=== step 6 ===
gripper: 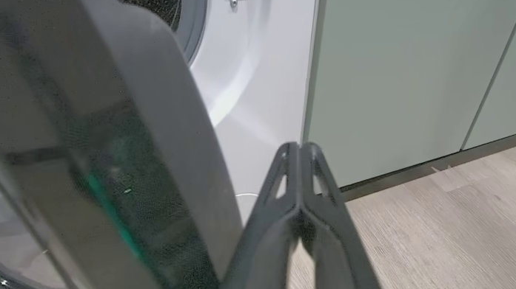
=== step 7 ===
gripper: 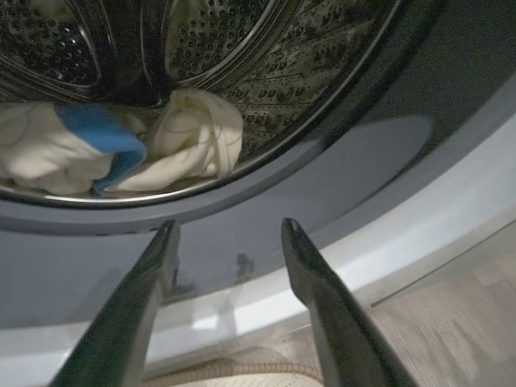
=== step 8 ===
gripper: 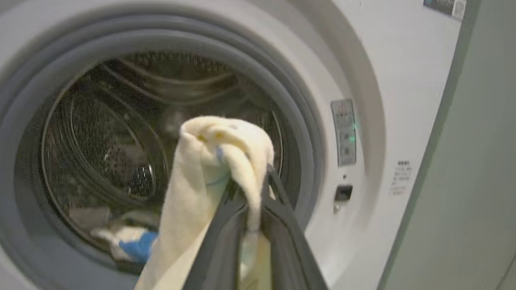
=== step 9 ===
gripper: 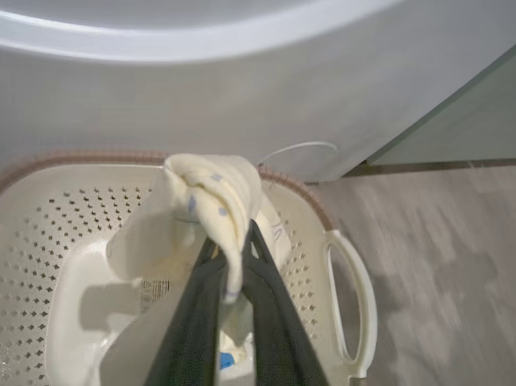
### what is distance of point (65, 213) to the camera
Estimated at 257 millimeters.

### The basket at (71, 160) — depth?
That's 209 millimeters.

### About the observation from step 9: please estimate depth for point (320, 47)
172 millimeters, roughly.

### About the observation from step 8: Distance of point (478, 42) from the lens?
Roughly 267 millimeters from the viewpoint.

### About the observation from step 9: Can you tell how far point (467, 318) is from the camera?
Roughly 436 millimeters.

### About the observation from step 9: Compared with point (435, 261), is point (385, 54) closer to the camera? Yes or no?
Yes

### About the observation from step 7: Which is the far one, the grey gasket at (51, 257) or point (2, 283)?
The more distant is the grey gasket at (51, 257).

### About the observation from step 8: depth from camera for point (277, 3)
Around 202 millimeters.

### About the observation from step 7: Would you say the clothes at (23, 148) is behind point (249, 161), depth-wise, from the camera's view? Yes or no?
No

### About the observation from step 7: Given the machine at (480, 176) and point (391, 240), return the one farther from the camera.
I'd go with point (391, 240).

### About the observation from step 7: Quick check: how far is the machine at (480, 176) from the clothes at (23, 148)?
About 249 millimeters apart.

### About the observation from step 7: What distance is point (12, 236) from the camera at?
Depth: 140 millimeters.

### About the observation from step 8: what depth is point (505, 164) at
Roughly 351 millimeters from the viewpoint.

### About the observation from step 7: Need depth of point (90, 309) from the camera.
About 150 millimeters from the camera.

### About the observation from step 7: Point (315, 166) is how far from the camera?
About 181 millimeters from the camera.

